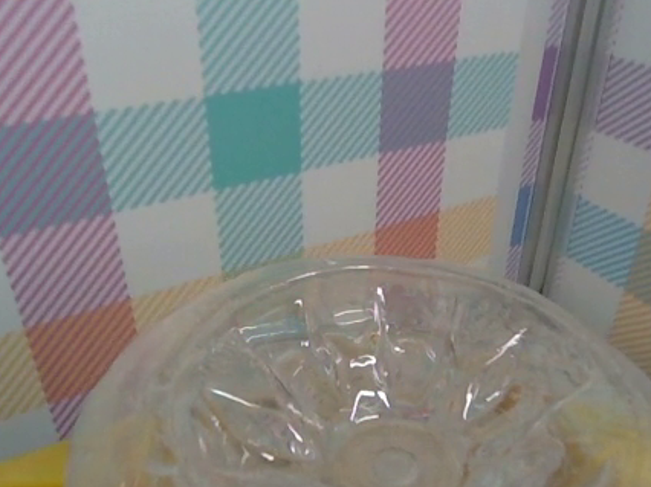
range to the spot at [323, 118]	56 cm
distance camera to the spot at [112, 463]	7 cm
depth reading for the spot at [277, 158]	56 cm
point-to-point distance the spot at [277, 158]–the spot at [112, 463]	49 cm
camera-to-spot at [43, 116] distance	44 cm
